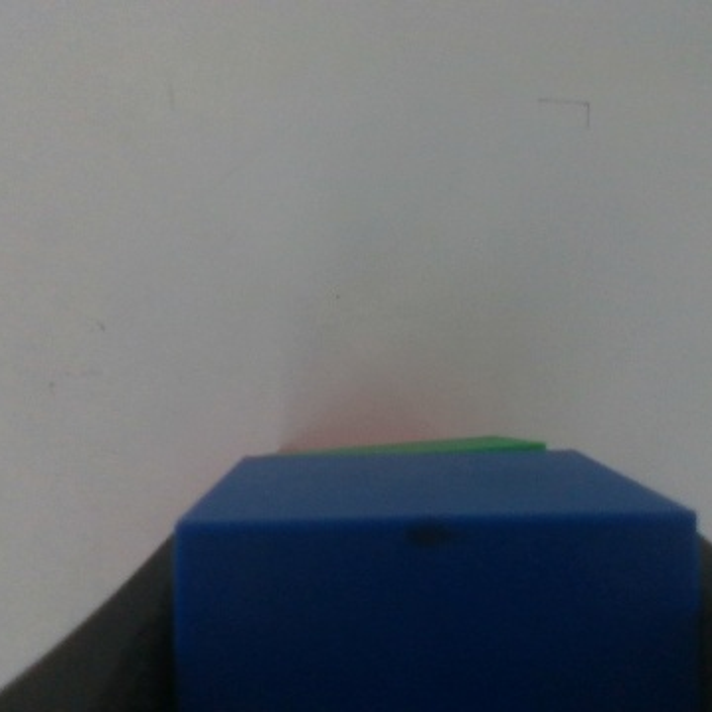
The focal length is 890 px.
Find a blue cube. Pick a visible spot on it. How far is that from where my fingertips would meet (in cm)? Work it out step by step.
Where the fingertips would meet: pixel (432, 589), depth ≈ 11.9 cm
Blue cube: pixel (463, 582), depth ≈ 9.5 cm
Forward = object depth − fingertip depth = 9.5 − 11.9 = -2.4 cm
Right of the fingertips ≈ 0.3 cm
Down from the fingertips ≈ -0.7 cm
Straight-line distance = √(forward² + right² + down²) = √((-2.4)² + 0.3² + (-0.7)²) = 2.5 cm
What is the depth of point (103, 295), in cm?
23.8
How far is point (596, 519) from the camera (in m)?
0.098
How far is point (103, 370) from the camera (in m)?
0.237
